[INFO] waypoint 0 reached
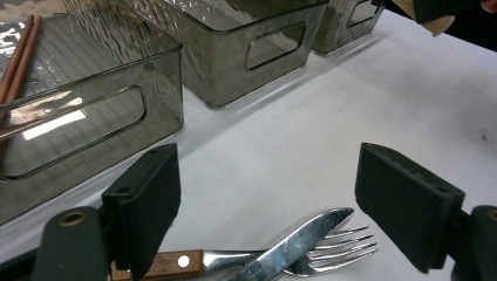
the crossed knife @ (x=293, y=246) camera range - 16.0 centimetres
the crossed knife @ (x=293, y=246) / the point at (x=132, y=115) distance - 16.7 centimetres
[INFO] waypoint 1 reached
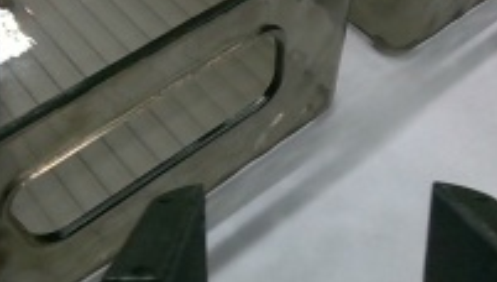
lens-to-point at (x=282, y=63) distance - 16.0 centimetres
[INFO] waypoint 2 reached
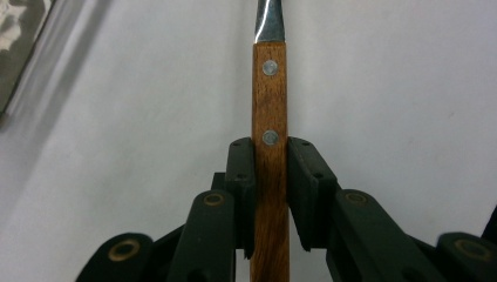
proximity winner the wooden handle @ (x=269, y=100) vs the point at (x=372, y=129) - the wooden handle @ (x=269, y=100)
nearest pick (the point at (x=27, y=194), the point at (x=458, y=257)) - the point at (x=458, y=257)
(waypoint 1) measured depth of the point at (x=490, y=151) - 19.3 centimetres
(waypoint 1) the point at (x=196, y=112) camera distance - 20.4 centimetres
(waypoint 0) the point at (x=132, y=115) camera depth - 21.9 centimetres
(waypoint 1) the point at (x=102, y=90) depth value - 11.8 centimetres
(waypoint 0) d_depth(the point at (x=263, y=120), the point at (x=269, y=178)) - 4.3 centimetres
